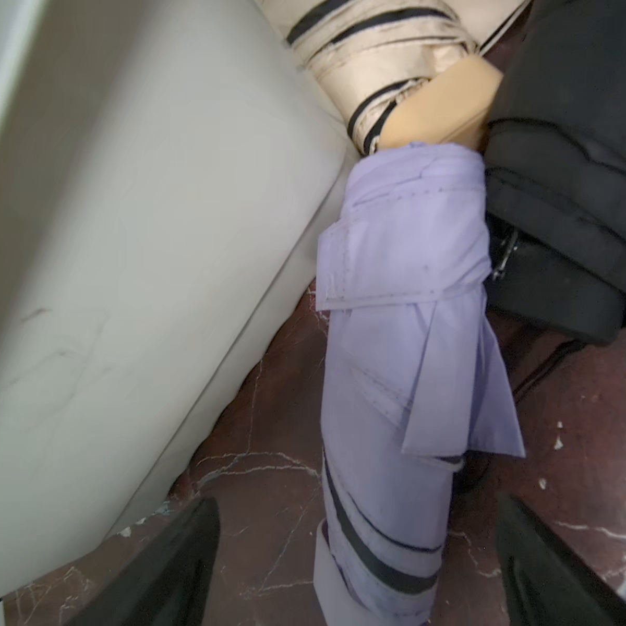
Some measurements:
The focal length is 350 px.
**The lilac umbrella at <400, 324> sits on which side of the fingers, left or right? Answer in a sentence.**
With respect to the fingers, the lilac umbrella at <400, 324> is located on the right.

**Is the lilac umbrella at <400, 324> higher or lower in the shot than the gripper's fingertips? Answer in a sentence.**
In the shot, the lilac umbrella at <400, 324> appears higher than the gripper's fingertips.

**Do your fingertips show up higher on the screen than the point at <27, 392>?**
No.

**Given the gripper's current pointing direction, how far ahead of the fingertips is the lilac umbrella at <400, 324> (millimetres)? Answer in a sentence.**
The remaining forward travel before the fingers are even with the lilac umbrella at <400, 324> is 27 mm.

